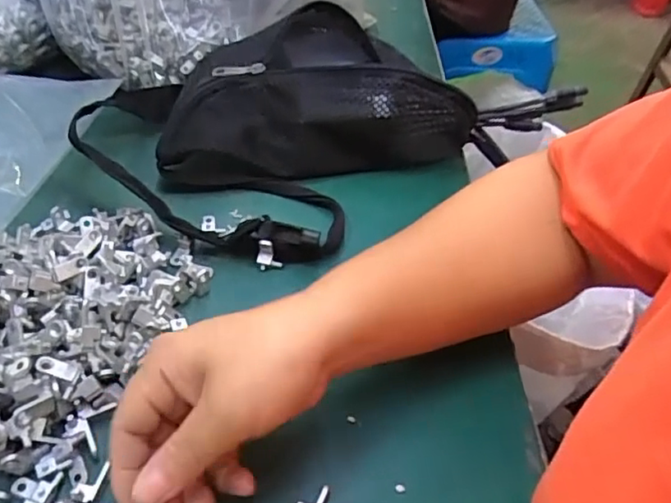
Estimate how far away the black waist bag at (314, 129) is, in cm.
46.6
